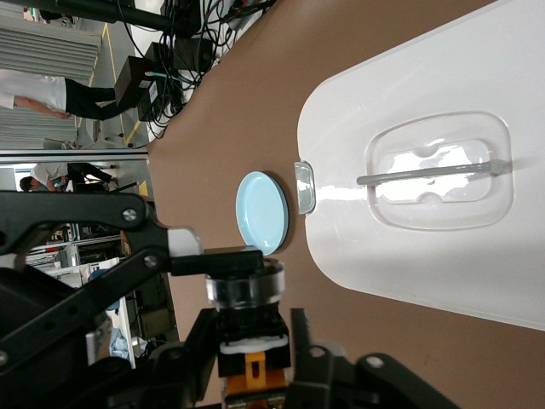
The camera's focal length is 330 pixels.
Is the surface at 189,209 more remote from the camera than the surface at 467,379? True or false?
true
What is the depth value of the surface at 178,160, in centimetres?
109.9
Give the 3D distance separating the surface at 188,325 and the surface at 478,116. Use centimetres.
117.8
